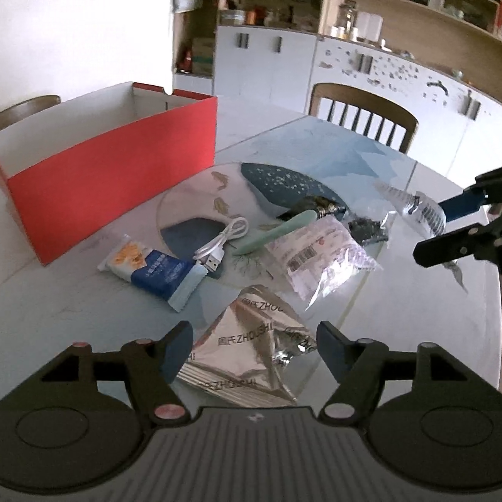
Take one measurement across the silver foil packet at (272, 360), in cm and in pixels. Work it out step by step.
Real span ≈ 8.4 cm
Edge pixels: (210, 326), (307, 380)
Span in pixels = sqrt((307 - 210)^2 + (380 - 326)^2) = 111 px
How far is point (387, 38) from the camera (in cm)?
163.0
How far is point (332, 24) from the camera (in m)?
1.673
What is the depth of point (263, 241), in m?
0.290
